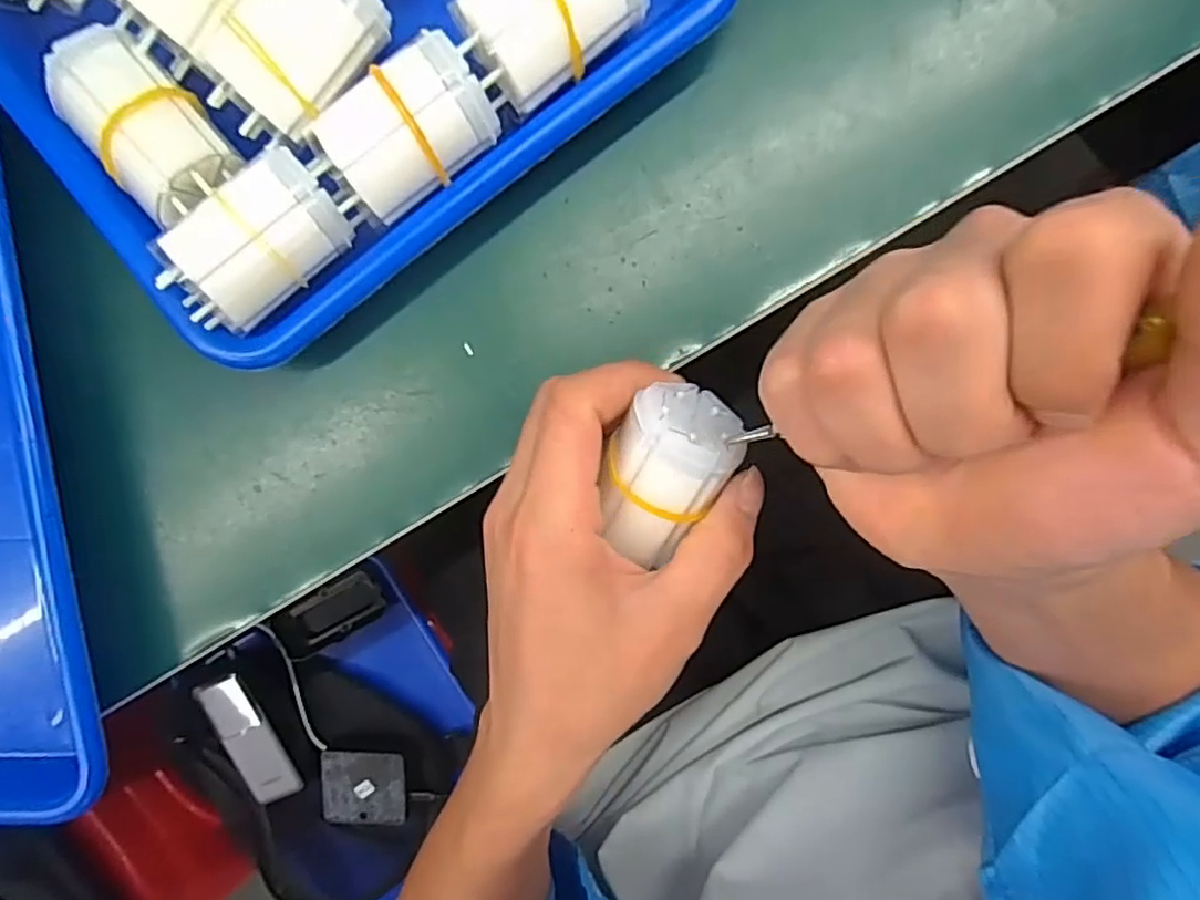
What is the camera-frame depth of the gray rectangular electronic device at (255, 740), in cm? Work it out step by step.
Edges: (214, 682), (283, 798)
Real size parallel to the image plane ≈ 12.3 cm
Apparent size = √((283 - 214)² + (798 - 682)²) = 135 px
Focal length ≈ 690 px
Depth = focal length × real size / apparent size = 690 × 12.3 / 135 = 62.9 cm
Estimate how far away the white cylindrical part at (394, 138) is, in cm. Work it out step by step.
Edges: (341, 175), (478, 78)
Real size parallel to the image plane ≈ 5.8 cm
Apparent size = √((478 - 341)² + (175 - 78)²) = 168 px
Depth = focal length × real size / apparent size = 690 × 5.8 / 168 = 23.8 cm
